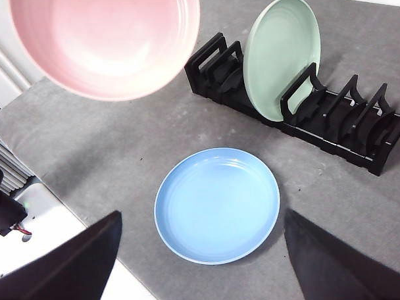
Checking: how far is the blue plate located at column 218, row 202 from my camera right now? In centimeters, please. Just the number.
47.7
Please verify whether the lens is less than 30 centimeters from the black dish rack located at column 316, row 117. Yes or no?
no
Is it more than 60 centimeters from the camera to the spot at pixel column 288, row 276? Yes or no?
no
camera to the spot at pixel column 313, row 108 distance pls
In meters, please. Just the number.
0.527
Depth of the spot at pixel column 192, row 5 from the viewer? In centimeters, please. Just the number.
34.2
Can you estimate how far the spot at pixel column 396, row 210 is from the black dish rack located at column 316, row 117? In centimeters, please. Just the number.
19.1
